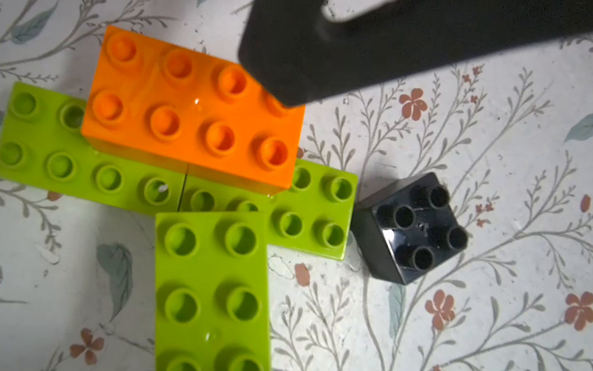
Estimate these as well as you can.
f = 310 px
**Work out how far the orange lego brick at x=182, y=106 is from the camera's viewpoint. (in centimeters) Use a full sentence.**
Looking through the camera, the orange lego brick at x=182, y=106 is about 9.0 centimeters away.

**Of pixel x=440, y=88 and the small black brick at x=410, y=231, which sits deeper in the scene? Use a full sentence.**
Of pixel x=440, y=88 and the small black brick at x=410, y=231, the one with the larger depth is pixel x=440, y=88.

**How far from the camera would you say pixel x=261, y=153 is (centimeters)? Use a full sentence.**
The range from the camera to pixel x=261, y=153 is 9.3 centimeters.

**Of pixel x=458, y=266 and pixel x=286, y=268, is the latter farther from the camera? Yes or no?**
No.

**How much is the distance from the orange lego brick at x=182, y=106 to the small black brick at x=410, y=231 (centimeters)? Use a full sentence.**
The distance of the orange lego brick at x=182, y=106 from the small black brick at x=410, y=231 is about 9.4 centimeters.

